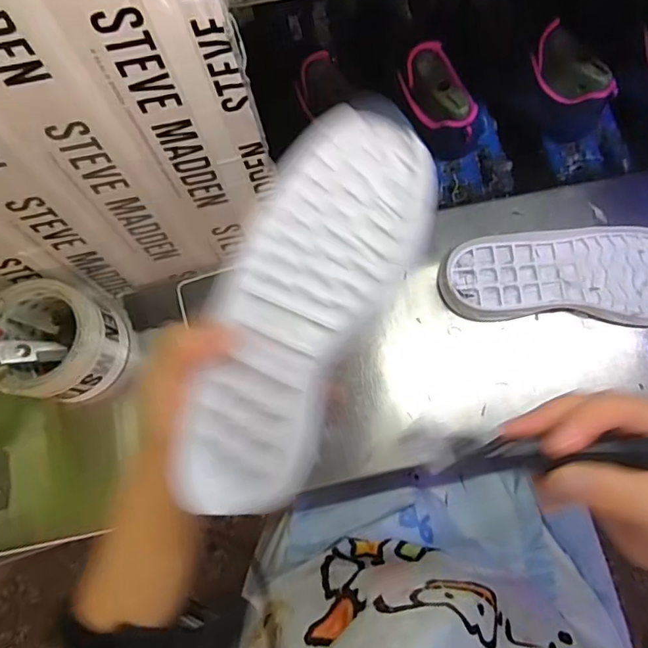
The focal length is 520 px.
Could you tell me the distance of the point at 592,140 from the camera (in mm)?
554

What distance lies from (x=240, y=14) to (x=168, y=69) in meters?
0.34

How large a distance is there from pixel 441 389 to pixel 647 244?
255 mm

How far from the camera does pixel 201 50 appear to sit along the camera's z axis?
0.971 feet

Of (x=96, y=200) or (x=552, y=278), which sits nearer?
(x=96, y=200)

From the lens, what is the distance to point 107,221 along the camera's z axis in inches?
16.91

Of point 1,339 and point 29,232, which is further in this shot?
point 1,339

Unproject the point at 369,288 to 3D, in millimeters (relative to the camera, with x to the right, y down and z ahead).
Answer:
(25, -20, 271)

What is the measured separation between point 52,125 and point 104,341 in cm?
20.2

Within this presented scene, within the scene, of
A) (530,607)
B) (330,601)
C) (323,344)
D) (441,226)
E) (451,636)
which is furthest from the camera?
(441,226)

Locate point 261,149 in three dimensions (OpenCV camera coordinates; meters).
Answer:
(-0.043, -0.130, 0.379)

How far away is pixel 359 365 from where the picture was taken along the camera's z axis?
49.5cm

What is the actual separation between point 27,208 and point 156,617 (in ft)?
0.96

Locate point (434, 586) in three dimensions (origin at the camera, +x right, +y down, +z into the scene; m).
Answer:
(0.079, 0.179, 0.368)

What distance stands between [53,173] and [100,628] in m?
0.29

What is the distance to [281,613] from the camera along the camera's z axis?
464 millimetres

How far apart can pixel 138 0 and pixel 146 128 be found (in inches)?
3.49

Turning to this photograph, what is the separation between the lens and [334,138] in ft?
0.89

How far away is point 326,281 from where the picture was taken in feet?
0.92

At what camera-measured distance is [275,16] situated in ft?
1.91

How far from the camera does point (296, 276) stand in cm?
28.5

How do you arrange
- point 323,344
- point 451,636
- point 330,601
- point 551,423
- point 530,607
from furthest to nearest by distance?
point 330,601, point 530,607, point 451,636, point 323,344, point 551,423

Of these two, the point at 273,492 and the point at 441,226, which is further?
the point at 441,226
